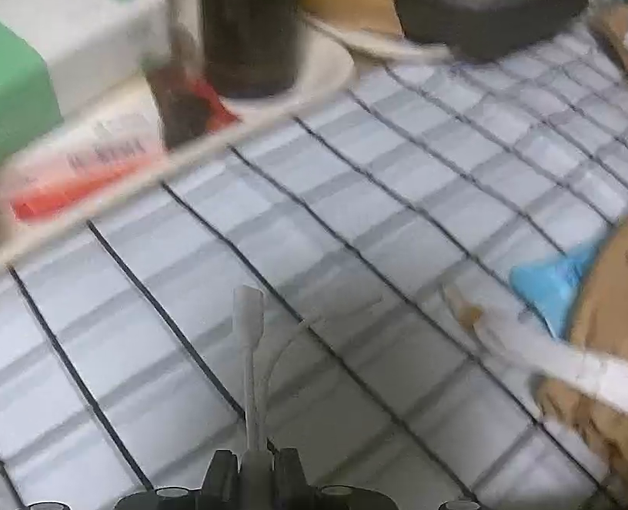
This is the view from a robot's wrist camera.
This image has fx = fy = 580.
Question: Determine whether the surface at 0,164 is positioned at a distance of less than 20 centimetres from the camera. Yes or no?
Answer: No.

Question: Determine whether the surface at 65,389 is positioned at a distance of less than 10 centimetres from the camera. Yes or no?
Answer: No.

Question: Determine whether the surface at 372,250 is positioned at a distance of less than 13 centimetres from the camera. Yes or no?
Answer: No.

